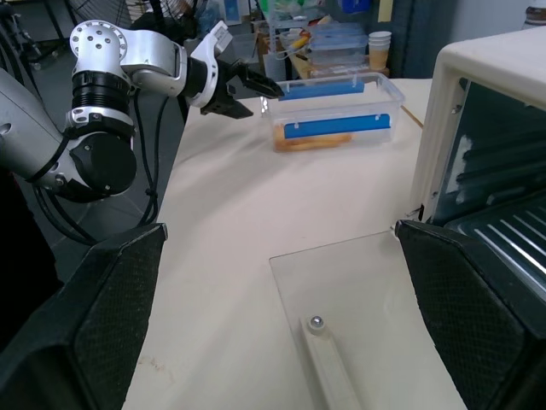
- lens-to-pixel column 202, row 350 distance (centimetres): 27.3
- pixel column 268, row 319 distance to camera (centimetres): 28.8
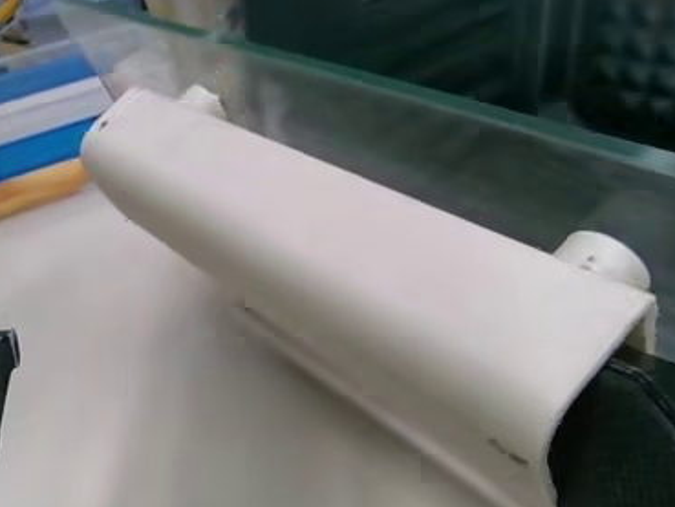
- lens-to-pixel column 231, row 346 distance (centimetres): 32.8
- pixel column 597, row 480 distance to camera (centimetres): 8.3
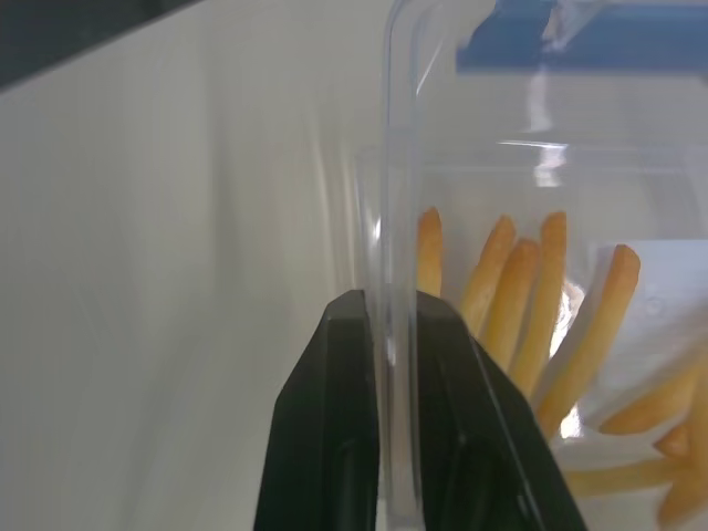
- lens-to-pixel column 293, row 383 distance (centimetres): 6.8
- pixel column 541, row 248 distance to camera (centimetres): 13.3
